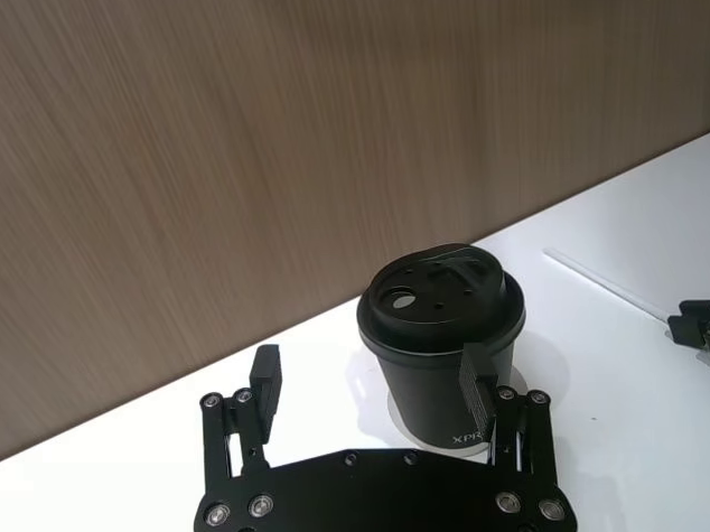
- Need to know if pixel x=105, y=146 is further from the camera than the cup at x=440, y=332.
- Yes
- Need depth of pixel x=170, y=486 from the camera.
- 0.292 metres
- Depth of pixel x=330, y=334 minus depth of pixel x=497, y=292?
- 0.185 metres
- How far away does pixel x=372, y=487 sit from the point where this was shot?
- 0.109 metres
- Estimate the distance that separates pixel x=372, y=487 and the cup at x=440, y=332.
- 0.105 metres
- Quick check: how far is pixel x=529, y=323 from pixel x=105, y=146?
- 0.337 metres
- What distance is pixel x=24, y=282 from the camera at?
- 0.305 metres
